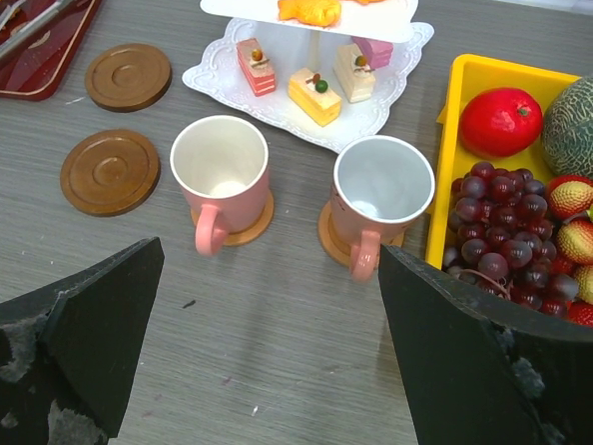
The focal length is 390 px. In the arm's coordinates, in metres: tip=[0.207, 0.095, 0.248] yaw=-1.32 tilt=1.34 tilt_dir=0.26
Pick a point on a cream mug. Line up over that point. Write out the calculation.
Cream mug: at (383, 189)
Going straight down, the gripper lands at: (280, 341)
Gap right in the picture ~ 0.100 m
Gap up in the picture ~ 0.133 m
Picture right, in the arm's axes = (cos(yaw), sin(yaw)) = (cos(-1.32), sin(-1.32)) = (0.248, -0.969)
Picture up, in the arm's axes = (-sin(yaw), cos(yaw)) = (0.969, 0.248)
Move = gap right * picture right + gap up * picture up = 0.100 * (0.248, -0.969) + 0.133 * (0.969, 0.248) = (0.154, -0.064) m
Goal = tip + move = (0.207, 0.095) + (0.154, -0.064) = (0.361, 0.031) m
Distance to move = sqrt(0.154**2 + (-0.064)**2) = 0.167 m
Lined up to begin with (within 0.02 m)? 0.167 >= 0.02, so no
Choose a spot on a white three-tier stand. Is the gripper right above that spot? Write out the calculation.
White three-tier stand: at (295, 45)
Going straight down, the gripper lands at: (280, 341)
Gap right in the picture ~ 0.018 m
Gap up in the picture ~ 0.377 m
Picture right, in the arm's axes = (cos(yaw), sin(yaw)) = (cos(-1.32), sin(-1.32)) = (0.248, -0.969)
Picture up, in the arm's axes = (-sin(yaw), cos(yaw)) = (0.969, 0.248)
Move = gap right * picture right + gap up * picture up = 0.018 * (0.248, -0.969) + 0.377 * (0.969, 0.248) = (0.370, 0.076) m
Goal = tip + move = (0.207, 0.095) + (0.370, 0.076) = (0.577, 0.171) m
Distance to move = sqrt(0.370**2 + 0.076**2) = 0.378 m
Lined up (within 0.02 m)? 0.378 >= 0.02, so no
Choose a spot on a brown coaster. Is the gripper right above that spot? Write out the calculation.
Brown coaster: at (110, 172)
Going straight down, the gripper lands at: (280, 341)
Gap right in the picture ~ -0.192 m
Gap up in the picture ~ 0.177 m
Picture right, in the arm's axes = (cos(yaw), sin(yaw)) = (cos(-1.32), sin(-1.32)) = (0.248, -0.969)
Picture up, in the arm's axes = (-sin(yaw), cos(yaw)) = (0.969, 0.248)
Move = gap right * picture right + gap up * picture up = -0.192 * (0.248, -0.969) + 0.177 * (0.969, 0.248) = (0.124, 0.230) m
Goal = tip + move = (0.207, 0.095) + (0.124, 0.230) = (0.331, 0.325) m
Distance to move = sqrt(0.124**2 + 0.230**2) = 0.261 m
Lined up (within 0.02 m)? 0.261 >= 0.02, so no
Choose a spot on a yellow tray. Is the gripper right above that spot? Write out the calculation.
Yellow tray: at (476, 74)
Going straight down, the gripper lands at: (280, 341)
Gap right in the picture ~ 0.225 m
Gap up in the picture ~ 0.284 m
Picture right, in the arm's axes = (cos(yaw), sin(yaw)) = (cos(-1.32), sin(-1.32)) = (0.248, -0.969)
Picture up, in the arm's axes = (-sin(yaw), cos(yaw)) = (0.969, 0.248)
Move = gap right * picture right + gap up * picture up = 0.225 * (0.248, -0.969) + 0.284 * (0.969, 0.248) = (0.331, -0.148) m
Goal = tip + move = (0.207, 0.095) + (0.331, -0.148) = (0.538, -0.053) m
Distance to move = sqrt(0.331**2 + (-0.148)**2) = 0.363 m
Lined up (within 0.02 m)? 0.363 >= 0.02, so no
